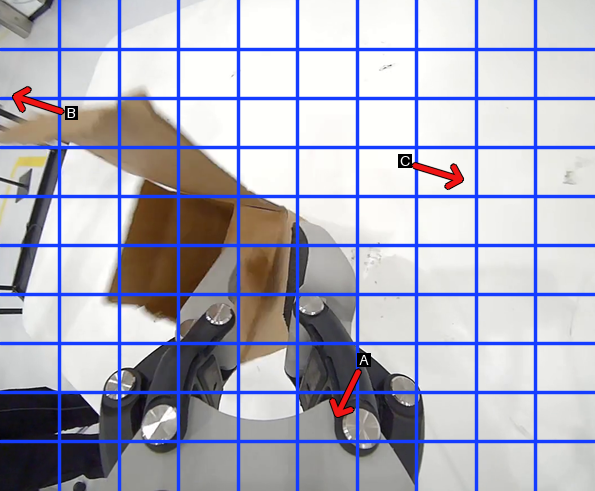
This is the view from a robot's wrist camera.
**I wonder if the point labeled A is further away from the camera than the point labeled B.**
No

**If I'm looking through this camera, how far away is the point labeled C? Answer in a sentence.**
The camera is 20.3 cm from the point labeled C.

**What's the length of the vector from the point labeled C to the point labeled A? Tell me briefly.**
approx 19.8 cm

